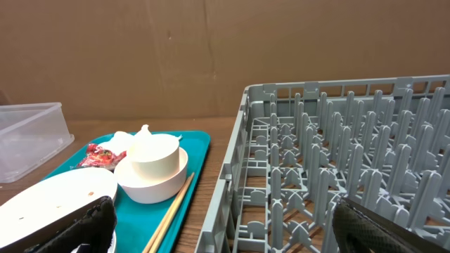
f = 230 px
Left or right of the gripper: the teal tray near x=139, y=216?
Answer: Left.
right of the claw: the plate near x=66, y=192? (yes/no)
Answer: No.
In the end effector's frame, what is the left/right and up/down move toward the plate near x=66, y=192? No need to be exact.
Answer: 27 centimeters to the left, then 20 centimeters down.
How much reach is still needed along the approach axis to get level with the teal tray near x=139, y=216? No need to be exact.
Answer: 18 centimeters.
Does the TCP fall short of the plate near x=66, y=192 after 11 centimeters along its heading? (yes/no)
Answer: Yes.
